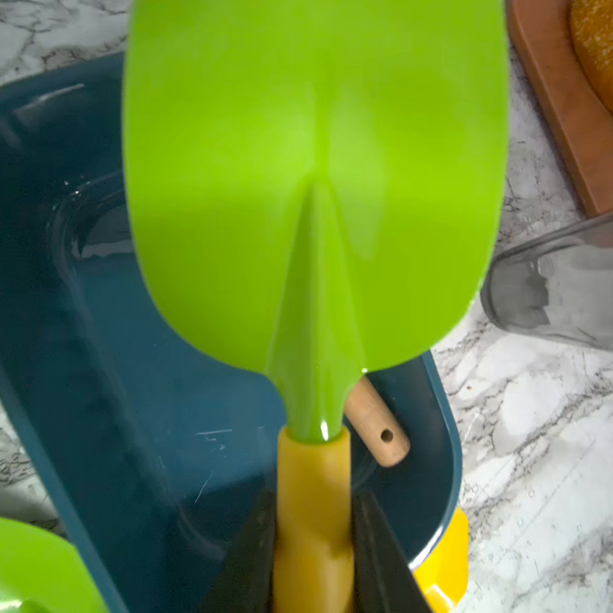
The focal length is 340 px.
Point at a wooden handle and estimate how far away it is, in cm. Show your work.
Position in the image: (374, 422)
Edges: (359, 435), (390, 412)
Apparent size = sqrt((390 - 359)^2 + (435 - 412)^2) = 39 px
Physical size: about 2.1 cm
Depth = focal length * physical size / apparent size = 340 * 2.1 / 39 = 18.3 cm
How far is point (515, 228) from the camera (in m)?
0.257
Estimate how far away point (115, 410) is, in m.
0.179
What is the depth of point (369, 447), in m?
0.194
